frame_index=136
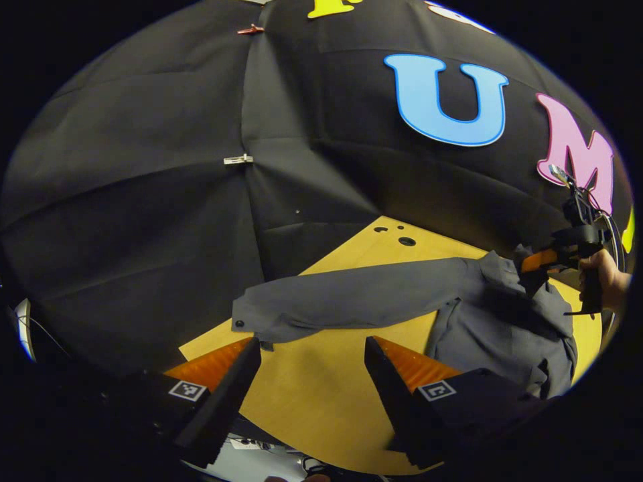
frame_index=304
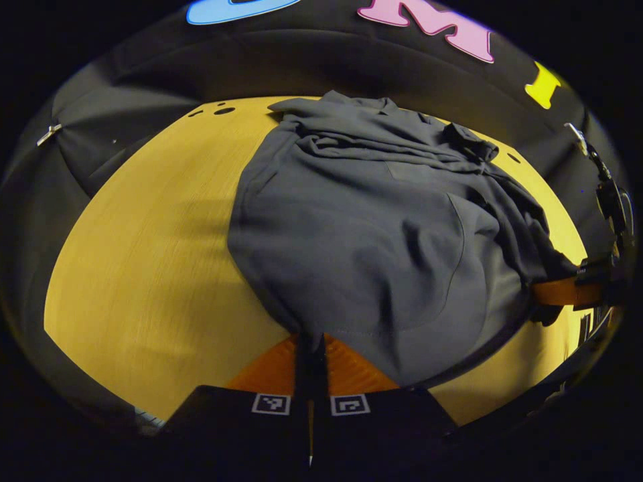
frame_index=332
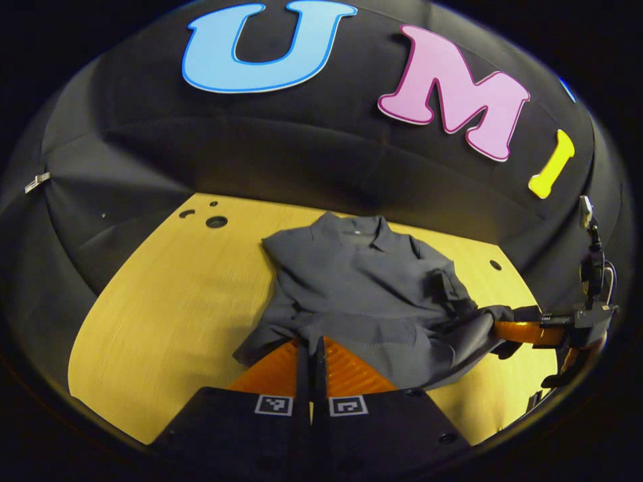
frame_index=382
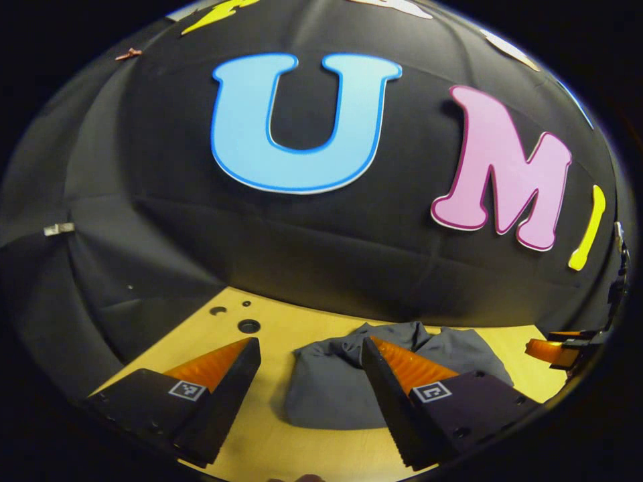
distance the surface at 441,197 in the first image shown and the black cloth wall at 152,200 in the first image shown Roughly 816 millimetres.
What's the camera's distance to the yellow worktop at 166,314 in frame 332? About 247 millimetres from the camera.
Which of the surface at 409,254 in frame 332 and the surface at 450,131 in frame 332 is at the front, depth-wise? It's the surface at 450,131 in frame 332.
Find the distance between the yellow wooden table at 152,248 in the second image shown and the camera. Estimated at 173 millimetres.
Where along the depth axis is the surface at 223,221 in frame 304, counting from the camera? 196 millimetres from the camera.
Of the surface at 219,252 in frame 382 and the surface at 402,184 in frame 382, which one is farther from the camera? The surface at 219,252 in frame 382 lies farther out.
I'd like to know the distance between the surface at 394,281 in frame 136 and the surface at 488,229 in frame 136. 382 millimetres
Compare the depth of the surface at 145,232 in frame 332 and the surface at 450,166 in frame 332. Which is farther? The surface at 145,232 in frame 332 sits farther back.
